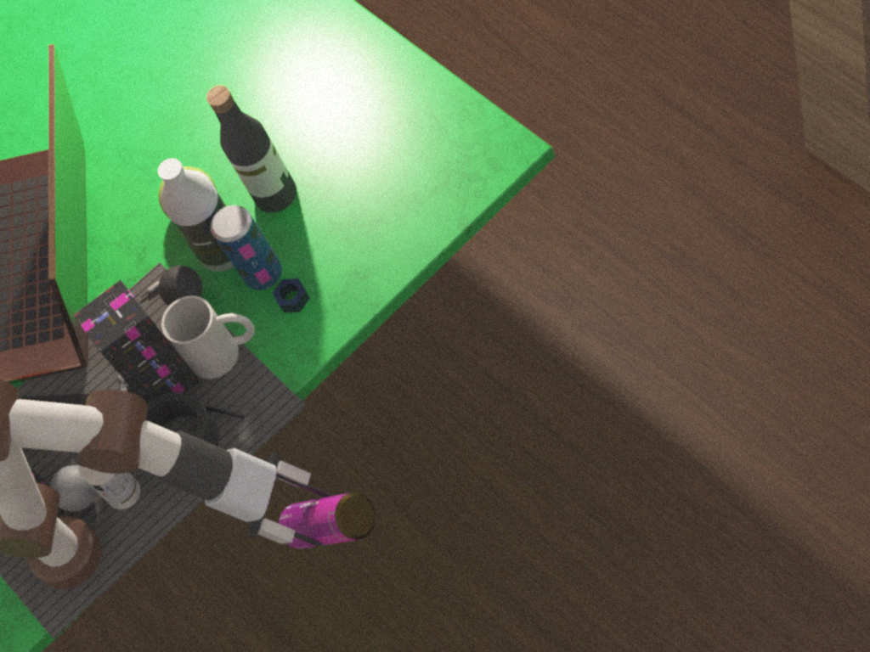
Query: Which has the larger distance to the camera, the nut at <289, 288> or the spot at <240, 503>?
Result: nut at <289, 288>
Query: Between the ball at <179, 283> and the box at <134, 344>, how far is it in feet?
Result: 0.6
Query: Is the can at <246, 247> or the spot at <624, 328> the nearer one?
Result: can at <246, 247>
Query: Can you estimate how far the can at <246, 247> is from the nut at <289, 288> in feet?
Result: 0.3
